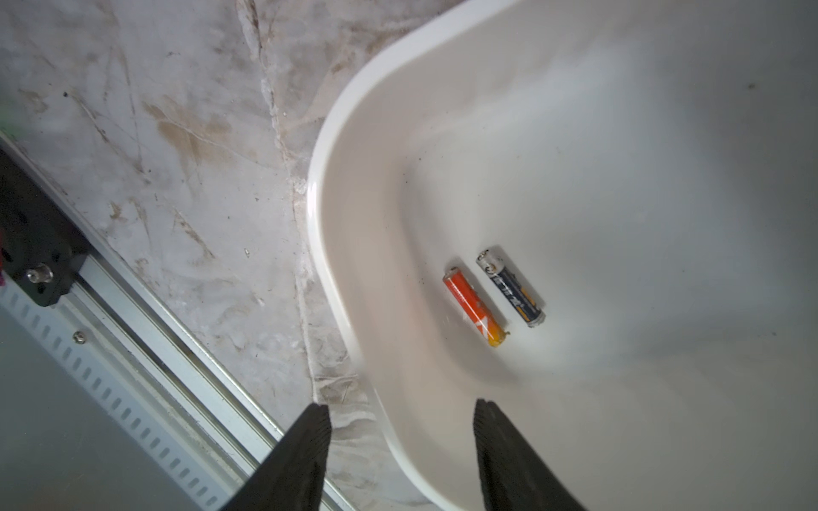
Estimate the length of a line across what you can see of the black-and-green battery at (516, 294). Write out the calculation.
Physical size: about 4.5 cm
Endpoints: (482, 252), (540, 323)
Size in pixels = sqrt((540 - 482)^2 + (323 - 252)^2) = 92 px
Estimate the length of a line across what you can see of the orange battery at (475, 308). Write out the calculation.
Physical size: about 4.5 cm
Endpoints: (448, 271), (500, 343)
Size in pixels = sqrt((500 - 448)^2 + (343 - 271)^2) = 89 px
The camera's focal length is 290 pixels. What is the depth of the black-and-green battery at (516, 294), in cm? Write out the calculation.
Distance from the camera = focal length * physical size / size in pixels = 290 * 4.5 / 92 = 14.2 cm
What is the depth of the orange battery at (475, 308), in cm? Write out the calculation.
Distance from the camera = focal length * physical size / size in pixels = 290 * 4.5 / 89 = 14.7 cm
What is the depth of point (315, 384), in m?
0.194
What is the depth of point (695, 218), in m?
0.125
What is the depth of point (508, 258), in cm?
14.5
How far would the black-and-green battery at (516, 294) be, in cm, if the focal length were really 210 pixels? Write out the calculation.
Distance from the camera = focal length * physical size / size in pixels = 210 * 4.5 / 92 = 10.3 cm
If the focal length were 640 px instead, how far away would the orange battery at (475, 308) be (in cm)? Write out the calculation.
Distance from the camera = focal length * physical size / size in pixels = 640 * 4.5 / 89 = 32.4 cm
